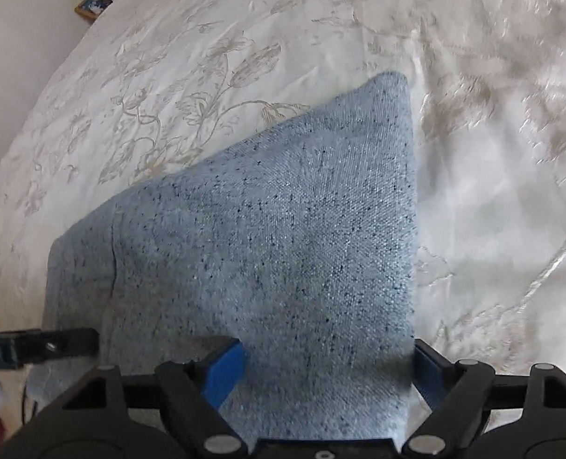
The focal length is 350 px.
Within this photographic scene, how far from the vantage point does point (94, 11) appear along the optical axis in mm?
1770

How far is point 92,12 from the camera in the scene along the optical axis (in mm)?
1774

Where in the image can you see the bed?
[527, 141]

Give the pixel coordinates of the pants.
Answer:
(270,252)

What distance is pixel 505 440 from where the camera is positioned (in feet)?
0.15

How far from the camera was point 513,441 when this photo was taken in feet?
0.15

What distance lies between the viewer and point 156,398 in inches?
3.34
